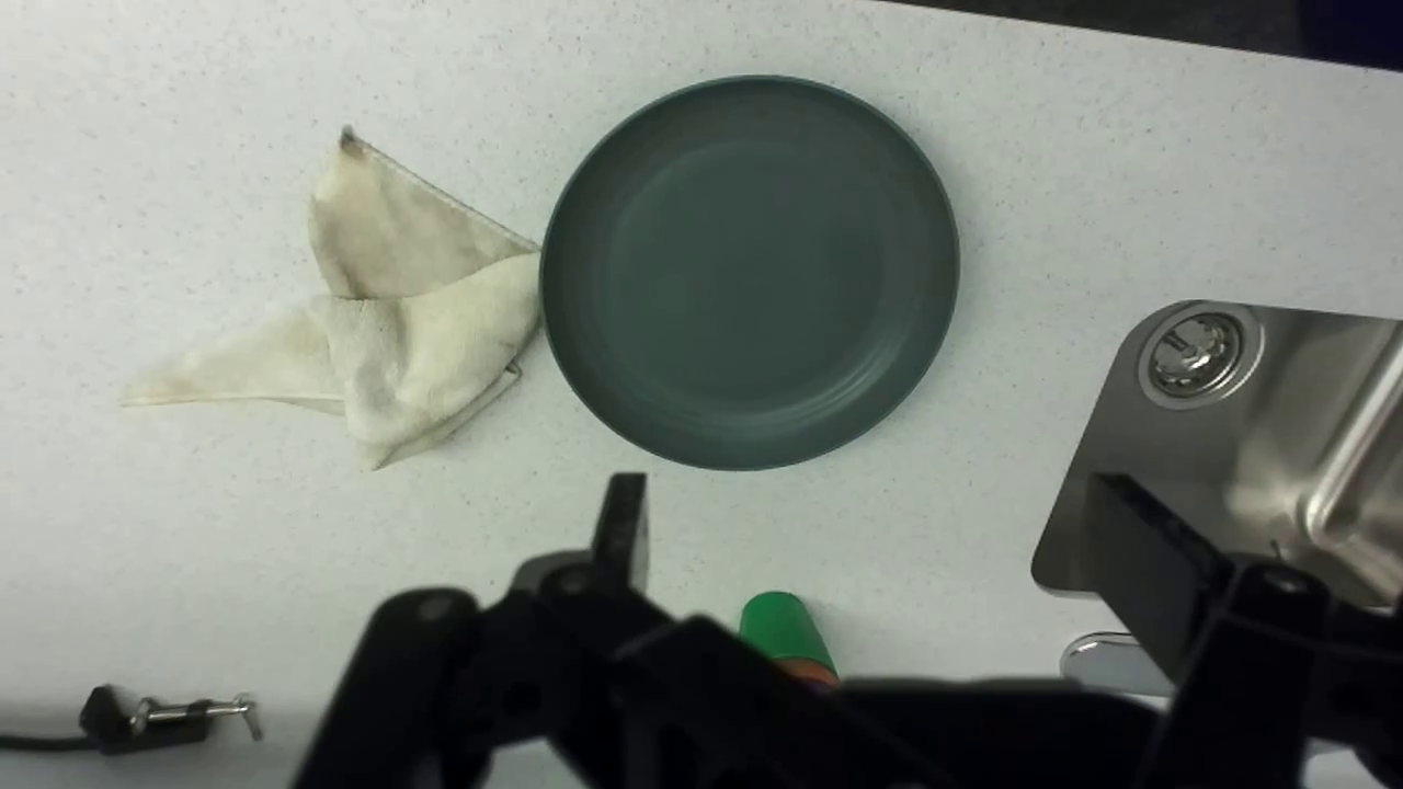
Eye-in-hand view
Quick check: width of the dark green round plate at 752,250? Report lengths in millimeters.
The real-world width of the dark green round plate at 752,250 is close to 254 mm.
Could you work out the distance between the beige-grey cloth at 391,354 and the dark green round plate at 752,250? Report lengths in millimeters.
Straight-line distance, the beige-grey cloth at 391,354 to the dark green round plate at 752,250: 228 mm.
